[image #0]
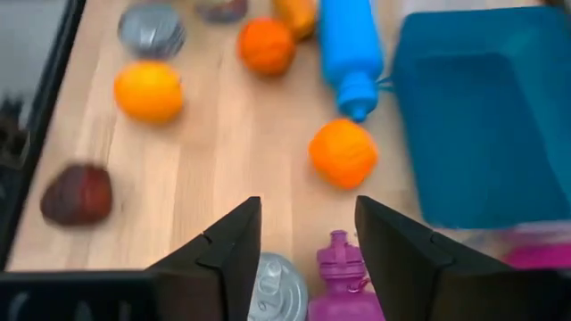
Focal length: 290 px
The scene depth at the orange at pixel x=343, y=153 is 288mm.
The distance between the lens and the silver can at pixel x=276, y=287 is 287mm.
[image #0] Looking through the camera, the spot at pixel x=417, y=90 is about 387mm away.
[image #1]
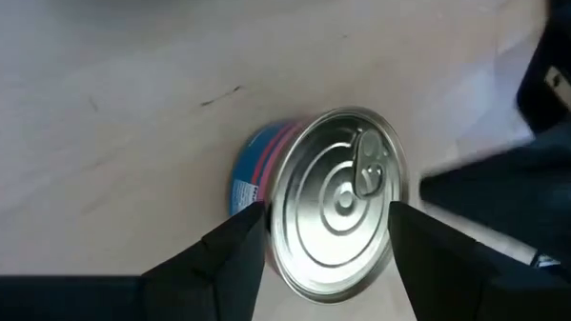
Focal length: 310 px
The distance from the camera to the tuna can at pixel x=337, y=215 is 131mm.
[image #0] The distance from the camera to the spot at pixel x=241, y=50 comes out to 369mm.
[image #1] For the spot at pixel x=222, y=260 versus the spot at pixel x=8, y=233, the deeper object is the spot at pixel x=8, y=233.
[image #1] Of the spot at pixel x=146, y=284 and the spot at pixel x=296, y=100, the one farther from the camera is the spot at pixel x=296, y=100.
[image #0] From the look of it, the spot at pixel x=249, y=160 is 361mm from the camera.
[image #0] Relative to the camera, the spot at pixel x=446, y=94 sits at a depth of 383mm.
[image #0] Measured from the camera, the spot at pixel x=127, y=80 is 329mm away.
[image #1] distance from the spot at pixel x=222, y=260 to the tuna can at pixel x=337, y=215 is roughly 75mm
